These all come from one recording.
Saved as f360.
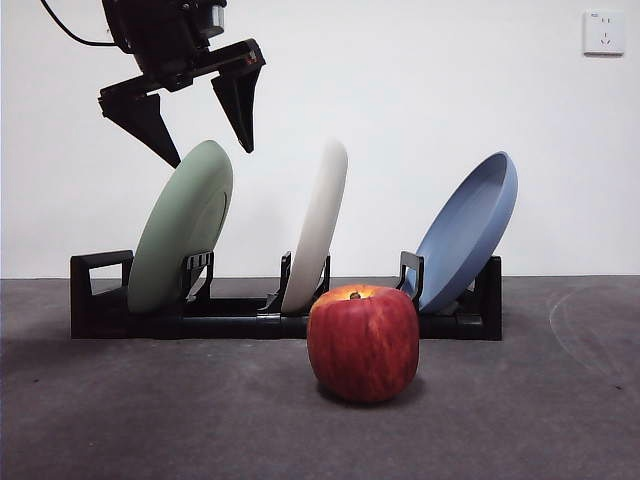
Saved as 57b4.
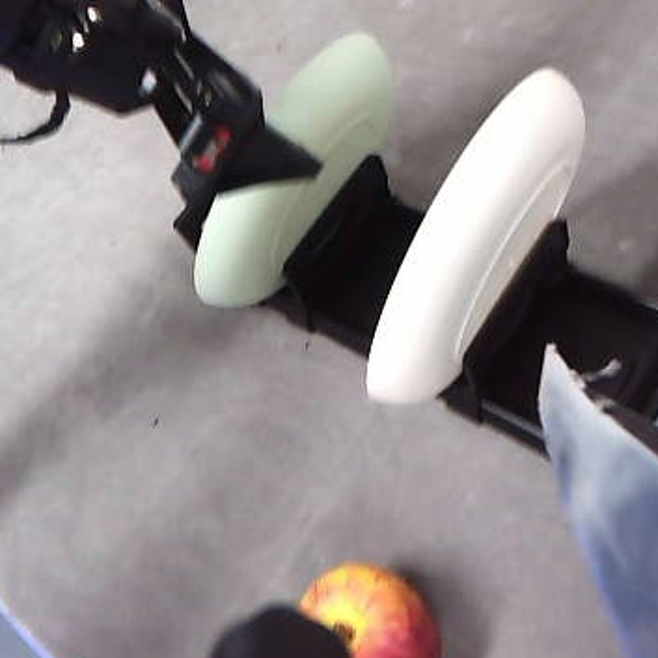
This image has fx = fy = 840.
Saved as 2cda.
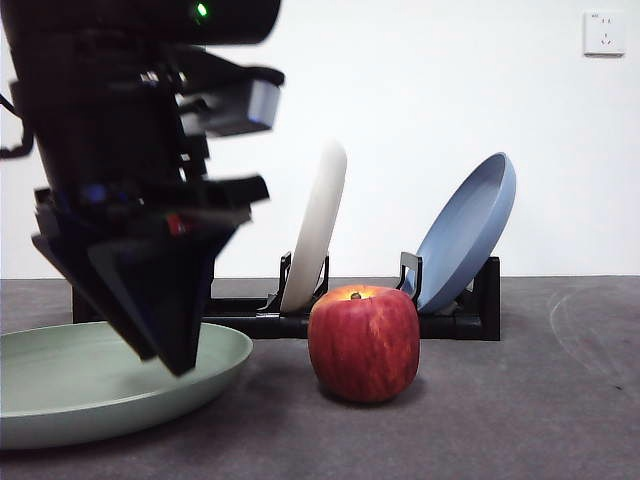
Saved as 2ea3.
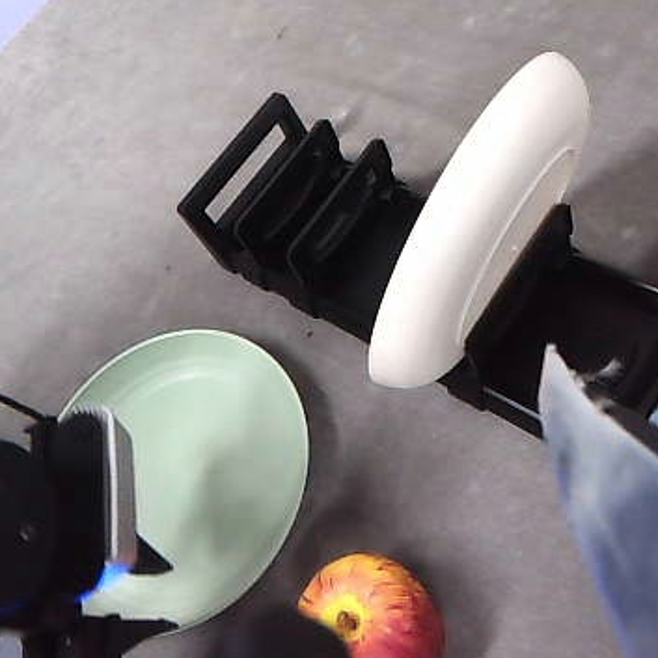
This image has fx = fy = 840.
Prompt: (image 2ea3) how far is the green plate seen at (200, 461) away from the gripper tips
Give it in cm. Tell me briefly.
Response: 45 cm away.

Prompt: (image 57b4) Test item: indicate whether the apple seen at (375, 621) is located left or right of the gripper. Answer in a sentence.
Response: That's right.

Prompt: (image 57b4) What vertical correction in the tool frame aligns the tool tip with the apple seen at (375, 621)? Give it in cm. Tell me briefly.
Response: Should be 25 cm down.

